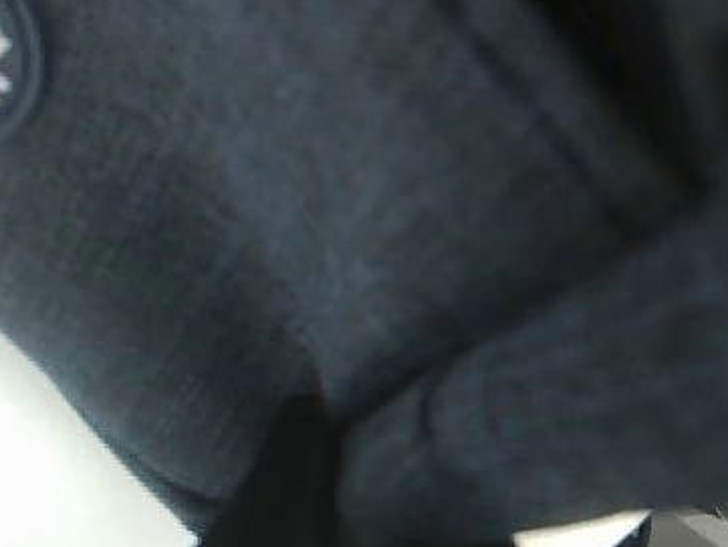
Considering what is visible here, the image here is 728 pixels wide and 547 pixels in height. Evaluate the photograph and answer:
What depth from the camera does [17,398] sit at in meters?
0.163

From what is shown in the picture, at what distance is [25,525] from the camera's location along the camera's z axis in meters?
0.161

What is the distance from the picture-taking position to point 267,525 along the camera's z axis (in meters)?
0.090

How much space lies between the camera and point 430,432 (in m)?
0.100

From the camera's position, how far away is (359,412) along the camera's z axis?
4.65 inches

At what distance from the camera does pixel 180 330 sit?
0.420ft

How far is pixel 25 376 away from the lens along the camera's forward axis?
164mm

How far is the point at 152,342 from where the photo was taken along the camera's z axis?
12.9cm

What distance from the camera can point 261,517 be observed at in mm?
91
